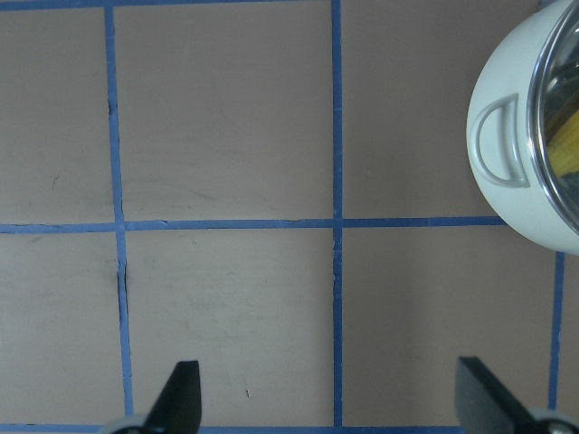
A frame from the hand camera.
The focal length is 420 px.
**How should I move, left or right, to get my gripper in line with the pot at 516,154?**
right

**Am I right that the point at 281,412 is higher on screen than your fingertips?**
no

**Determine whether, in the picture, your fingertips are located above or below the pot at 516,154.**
below

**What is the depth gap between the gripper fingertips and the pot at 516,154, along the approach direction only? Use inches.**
6.6 in

